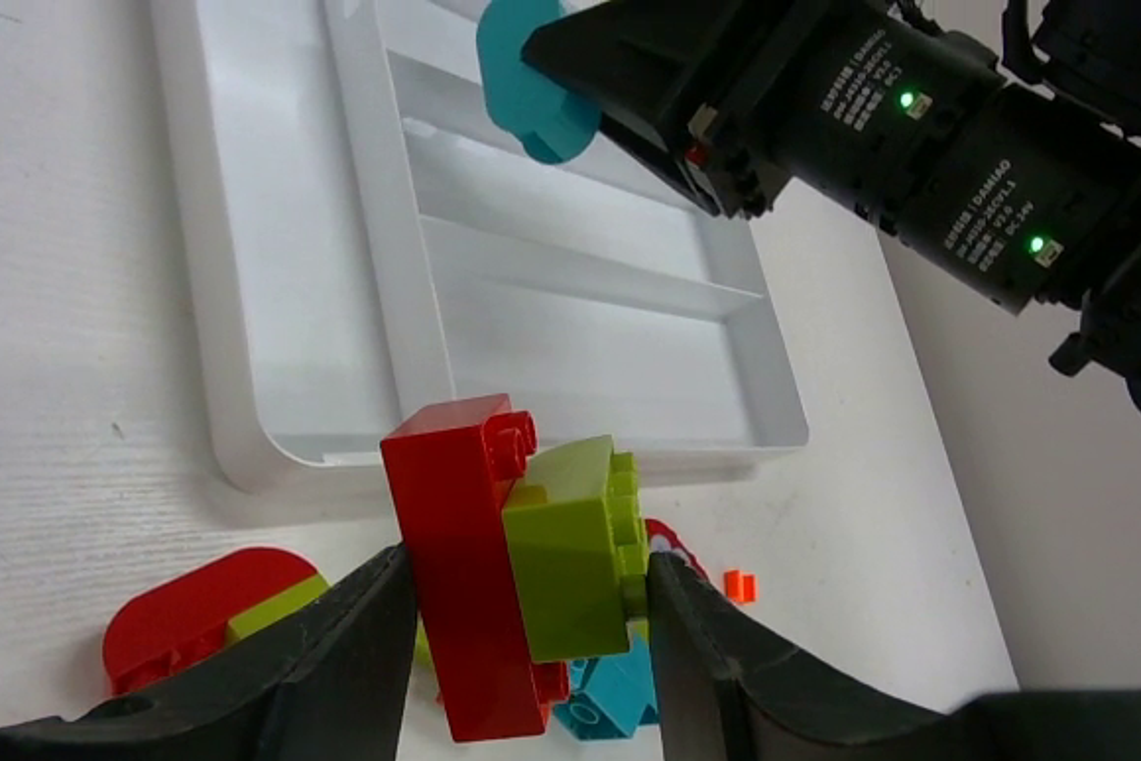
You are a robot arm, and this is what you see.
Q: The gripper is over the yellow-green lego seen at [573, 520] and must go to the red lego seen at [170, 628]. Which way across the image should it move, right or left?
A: Left
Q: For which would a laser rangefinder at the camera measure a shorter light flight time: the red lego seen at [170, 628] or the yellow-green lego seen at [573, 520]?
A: The yellow-green lego
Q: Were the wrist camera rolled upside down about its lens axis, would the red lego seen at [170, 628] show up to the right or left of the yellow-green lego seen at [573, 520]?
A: Right
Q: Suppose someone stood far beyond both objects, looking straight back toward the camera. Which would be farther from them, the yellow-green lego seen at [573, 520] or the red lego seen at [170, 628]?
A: The yellow-green lego
